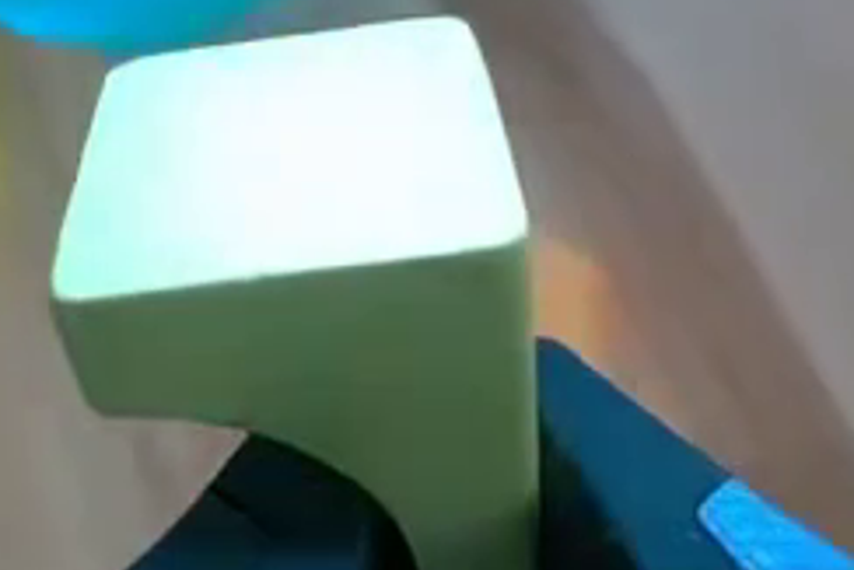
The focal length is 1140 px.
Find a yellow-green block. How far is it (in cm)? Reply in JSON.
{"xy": [288, 267], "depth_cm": 7.4}
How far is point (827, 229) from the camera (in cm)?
28.1
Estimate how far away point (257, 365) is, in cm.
7.7
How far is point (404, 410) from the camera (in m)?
0.08
